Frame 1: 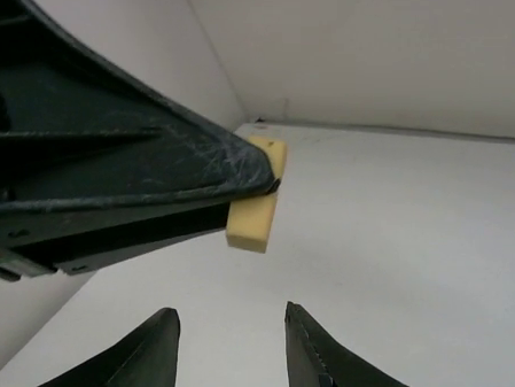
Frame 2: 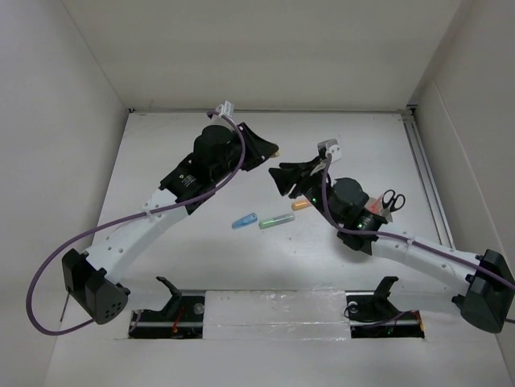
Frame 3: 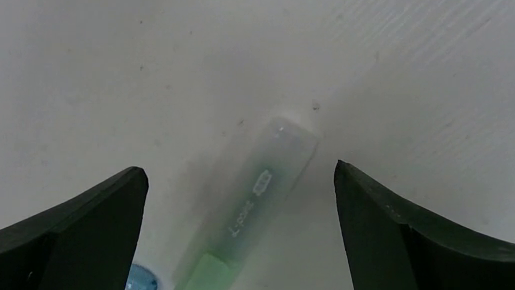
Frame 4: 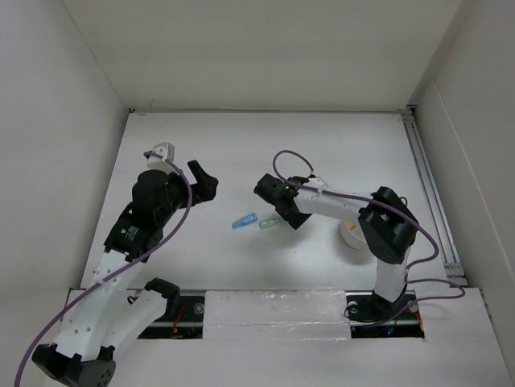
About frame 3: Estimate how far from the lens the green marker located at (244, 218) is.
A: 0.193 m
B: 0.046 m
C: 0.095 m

A

